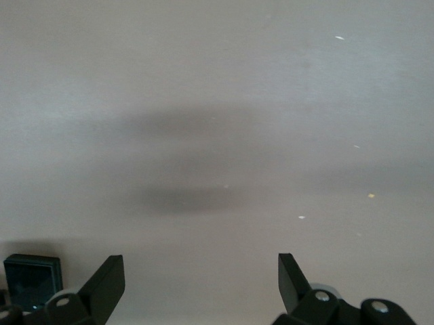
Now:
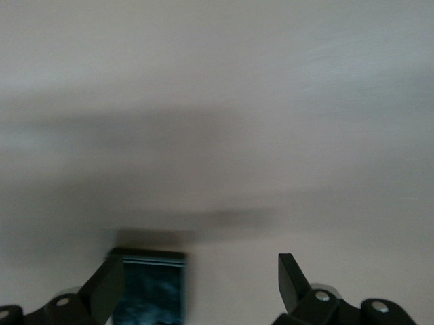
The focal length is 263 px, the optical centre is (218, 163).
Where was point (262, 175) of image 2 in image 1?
[96, 210]
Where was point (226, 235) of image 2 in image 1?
[81, 247]
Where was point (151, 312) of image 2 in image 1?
[36, 296]
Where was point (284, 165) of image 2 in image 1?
[108, 205]
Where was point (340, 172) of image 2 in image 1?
[141, 210]
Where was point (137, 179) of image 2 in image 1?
[24, 211]
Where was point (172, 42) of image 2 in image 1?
[35, 132]
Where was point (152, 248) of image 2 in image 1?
[37, 254]
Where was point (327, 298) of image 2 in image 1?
on the gripper
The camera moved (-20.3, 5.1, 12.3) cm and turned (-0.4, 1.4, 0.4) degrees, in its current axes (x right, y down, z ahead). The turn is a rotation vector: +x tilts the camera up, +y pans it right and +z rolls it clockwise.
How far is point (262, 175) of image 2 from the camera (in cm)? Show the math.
Same point in image 1: (96, 210)
Lens distortion: small
With the camera's turn undone = (96, 210) rotated by (0.4, -1.4, -0.4) degrees = (89, 210)
Shift in x = 89 - 262 = -173 px
Pixels from centre = 89 - 218 = -129 px
Depth = (focal length * move right - pixels from centre * move ahead) / shift = (263 * (-20.3) - (-129) * 12.3) / (-173) = (-5338.9 - (-1586.7)) / (-173) = -3752.2 / (-173) = 21.7 cm
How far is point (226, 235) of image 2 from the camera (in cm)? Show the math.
Same point in image 1: (81, 247)
Lens distortion: small
With the camera's turn undone = (81, 247) rotated by (0.4, -1.4, -0.4) degrees = (74, 247)
Shift in x = 74 - 226 = -152 px
Pixels from centre = 74 - 218 = -144 px
Depth = (focal length * move right - pixels from centre * move ahead) / shift = (263 * (-20.3) - (-144) * 12.3) / (-152) = (-5338.9 - (-1771.2)) / (-152) = -3567.7 / (-152) = 23.5 cm
